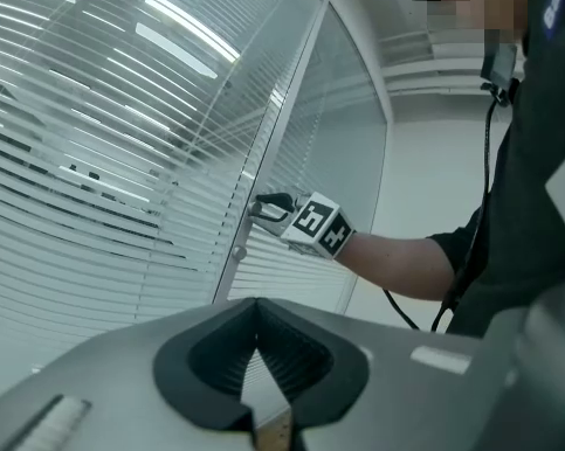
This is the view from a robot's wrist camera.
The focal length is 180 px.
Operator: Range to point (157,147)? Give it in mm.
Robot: 242 millimeters, roughly.
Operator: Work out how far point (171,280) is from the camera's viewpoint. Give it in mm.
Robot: Maybe 303 millimeters.
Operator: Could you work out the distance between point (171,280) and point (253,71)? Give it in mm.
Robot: roughly 511 millimeters
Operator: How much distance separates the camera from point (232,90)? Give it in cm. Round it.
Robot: The camera is 31 centimeters from point (232,90).
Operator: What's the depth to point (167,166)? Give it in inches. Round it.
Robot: I'd say 10 inches.
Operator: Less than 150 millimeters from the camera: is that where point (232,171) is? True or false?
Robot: False
